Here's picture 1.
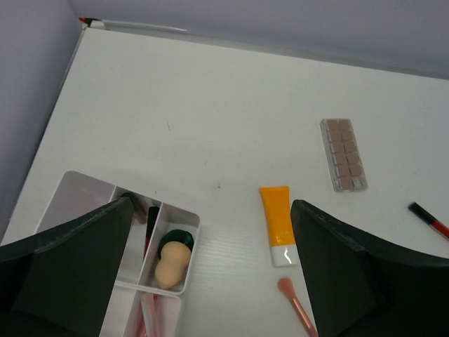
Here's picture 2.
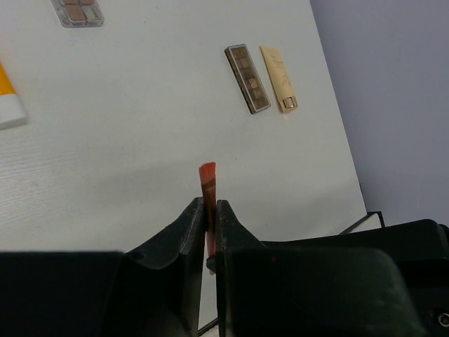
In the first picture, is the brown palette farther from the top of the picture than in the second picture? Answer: yes
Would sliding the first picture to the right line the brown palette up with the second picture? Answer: no
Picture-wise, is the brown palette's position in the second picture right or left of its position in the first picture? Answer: left
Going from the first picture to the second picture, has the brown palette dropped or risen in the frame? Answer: risen
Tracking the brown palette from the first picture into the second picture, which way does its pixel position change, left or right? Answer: left
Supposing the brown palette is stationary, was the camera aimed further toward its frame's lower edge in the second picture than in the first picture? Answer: yes
